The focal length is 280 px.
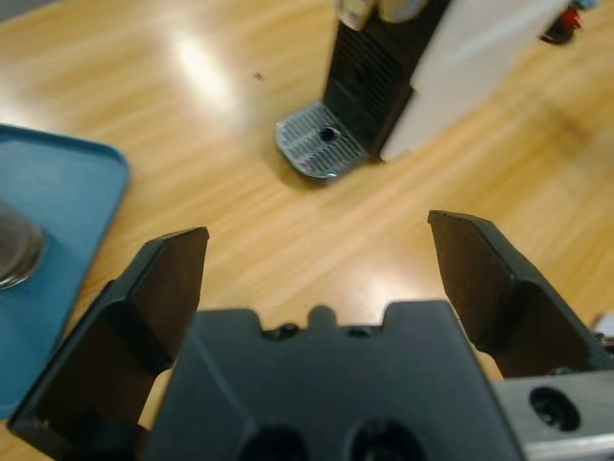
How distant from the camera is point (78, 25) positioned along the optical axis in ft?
1.078

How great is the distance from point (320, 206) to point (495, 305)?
0.229 metres

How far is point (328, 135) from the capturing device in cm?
29.5

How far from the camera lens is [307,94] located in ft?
1.115

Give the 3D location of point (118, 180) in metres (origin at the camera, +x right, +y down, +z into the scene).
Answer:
(-0.186, -0.066, 0.271)

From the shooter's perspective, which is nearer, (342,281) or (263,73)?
(342,281)

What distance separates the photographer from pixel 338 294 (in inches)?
10.45

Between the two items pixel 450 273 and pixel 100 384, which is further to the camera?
pixel 450 273

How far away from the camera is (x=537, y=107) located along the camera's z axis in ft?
1.284

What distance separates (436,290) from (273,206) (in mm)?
182

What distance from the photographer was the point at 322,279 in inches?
10.58

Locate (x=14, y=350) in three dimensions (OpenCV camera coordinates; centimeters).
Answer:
(-23.3, 7.9, 21.4)

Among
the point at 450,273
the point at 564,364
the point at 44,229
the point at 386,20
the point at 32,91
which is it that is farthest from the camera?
the point at 32,91

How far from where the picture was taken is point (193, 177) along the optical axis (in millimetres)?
285

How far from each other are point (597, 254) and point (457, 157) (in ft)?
0.641

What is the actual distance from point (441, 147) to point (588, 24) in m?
0.495

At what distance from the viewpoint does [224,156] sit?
0.975 ft

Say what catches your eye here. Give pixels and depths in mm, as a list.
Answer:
- cup (13, 244): 211 mm
- drip tray (321, 144): 289 mm
